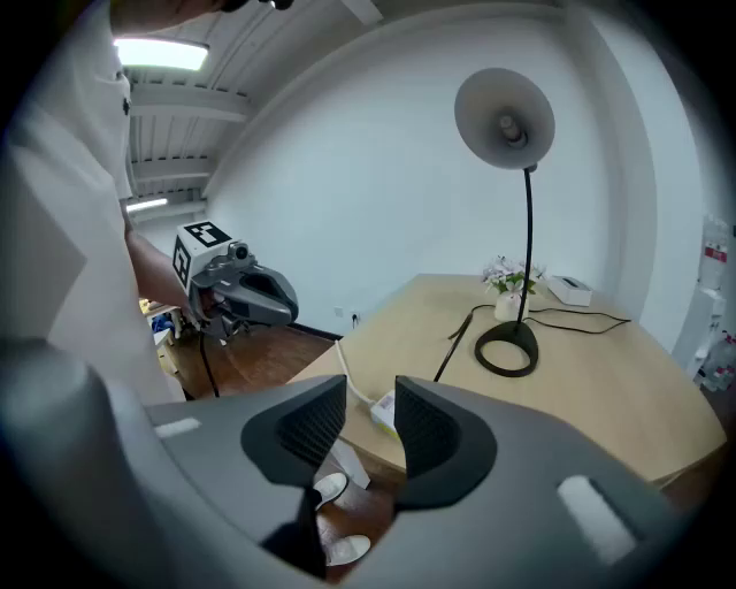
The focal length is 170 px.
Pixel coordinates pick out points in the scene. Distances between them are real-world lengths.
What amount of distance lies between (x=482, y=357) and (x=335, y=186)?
1.31 meters

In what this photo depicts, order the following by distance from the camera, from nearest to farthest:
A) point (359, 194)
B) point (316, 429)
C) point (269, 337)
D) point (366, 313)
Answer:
1. point (316, 429)
2. point (359, 194)
3. point (366, 313)
4. point (269, 337)

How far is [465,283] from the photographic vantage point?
0.79 meters

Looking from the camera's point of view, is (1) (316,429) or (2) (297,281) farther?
(2) (297,281)

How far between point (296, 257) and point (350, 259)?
2.205ft

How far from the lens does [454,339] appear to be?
1.329 feet

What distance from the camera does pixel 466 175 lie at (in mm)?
734

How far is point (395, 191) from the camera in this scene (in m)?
0.95

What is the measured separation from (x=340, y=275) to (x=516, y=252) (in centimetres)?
120.8

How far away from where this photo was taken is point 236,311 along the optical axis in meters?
0.17

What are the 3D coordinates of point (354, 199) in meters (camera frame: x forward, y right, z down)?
(1.098, -0.102, -0.629)

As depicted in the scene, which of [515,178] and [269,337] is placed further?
[269,337]

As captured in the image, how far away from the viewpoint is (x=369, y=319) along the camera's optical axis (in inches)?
22.61

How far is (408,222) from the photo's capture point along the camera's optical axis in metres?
0.98

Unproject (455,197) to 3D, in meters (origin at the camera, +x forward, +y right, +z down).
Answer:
(0.802, 0.459, -0.504)

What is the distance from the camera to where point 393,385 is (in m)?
0.30

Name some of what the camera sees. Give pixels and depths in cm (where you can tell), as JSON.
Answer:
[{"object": "strip", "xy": [383, 408], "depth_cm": 22.5}, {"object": "lamp", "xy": [504, 116]}]

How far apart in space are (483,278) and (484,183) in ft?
2.01
